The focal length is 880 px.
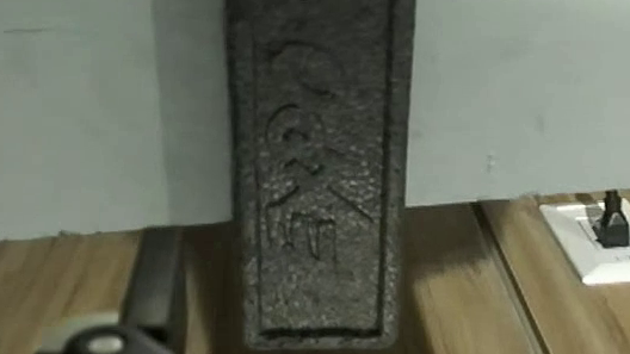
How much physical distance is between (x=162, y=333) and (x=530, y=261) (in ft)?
2.24

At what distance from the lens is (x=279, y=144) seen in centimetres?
24.0

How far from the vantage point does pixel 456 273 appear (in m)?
0.76

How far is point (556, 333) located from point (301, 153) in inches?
19.07

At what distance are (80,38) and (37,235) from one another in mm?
69

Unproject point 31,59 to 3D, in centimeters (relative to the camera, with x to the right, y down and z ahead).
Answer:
(-8.7, -3.6, 26.2)

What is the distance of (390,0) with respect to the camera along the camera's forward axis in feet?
0.73

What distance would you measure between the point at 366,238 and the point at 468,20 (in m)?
0.07

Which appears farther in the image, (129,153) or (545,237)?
(545,237)

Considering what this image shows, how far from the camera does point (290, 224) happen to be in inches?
9.88

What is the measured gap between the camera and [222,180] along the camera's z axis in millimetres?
276

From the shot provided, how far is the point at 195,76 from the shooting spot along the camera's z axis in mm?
262

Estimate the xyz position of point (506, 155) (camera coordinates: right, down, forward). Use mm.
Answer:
(58, -7, 272)

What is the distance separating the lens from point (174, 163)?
27.4 centimetres

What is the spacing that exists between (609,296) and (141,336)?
2.145 feet

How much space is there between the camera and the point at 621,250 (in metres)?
0.78

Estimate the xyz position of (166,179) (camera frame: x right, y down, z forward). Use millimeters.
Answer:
(-48, 1, 277)

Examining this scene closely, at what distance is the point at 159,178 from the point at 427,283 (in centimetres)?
50.2

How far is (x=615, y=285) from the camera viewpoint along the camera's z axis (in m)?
0.73
